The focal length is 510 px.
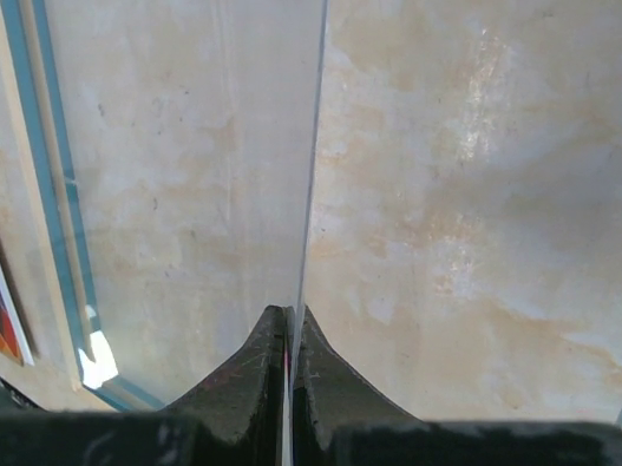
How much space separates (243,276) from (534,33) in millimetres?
162

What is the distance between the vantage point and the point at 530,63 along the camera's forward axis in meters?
0.150

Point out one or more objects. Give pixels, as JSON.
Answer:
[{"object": "thin clear pane", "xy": [305, 137]}]

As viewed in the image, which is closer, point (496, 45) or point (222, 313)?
point (496, 45)

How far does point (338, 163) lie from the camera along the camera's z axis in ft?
0.650

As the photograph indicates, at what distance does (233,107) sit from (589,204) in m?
0.140

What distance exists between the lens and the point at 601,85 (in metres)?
0.142

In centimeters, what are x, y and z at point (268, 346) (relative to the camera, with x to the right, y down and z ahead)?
(-0.9, 2.4, 10.8)

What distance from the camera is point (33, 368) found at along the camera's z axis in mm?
453

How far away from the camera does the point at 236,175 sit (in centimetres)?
23.0

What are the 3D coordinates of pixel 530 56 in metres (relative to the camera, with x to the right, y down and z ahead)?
(0.063, -0.051, 0.149)

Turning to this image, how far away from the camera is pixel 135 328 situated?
12.85 inches

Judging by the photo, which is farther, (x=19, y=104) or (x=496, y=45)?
(x=19, y=104)

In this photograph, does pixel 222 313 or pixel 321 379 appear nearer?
pixel 321 379

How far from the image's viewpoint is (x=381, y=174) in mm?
189

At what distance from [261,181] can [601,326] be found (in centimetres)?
13.9

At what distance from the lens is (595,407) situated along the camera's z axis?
0.568 feet

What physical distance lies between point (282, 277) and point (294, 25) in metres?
0.108
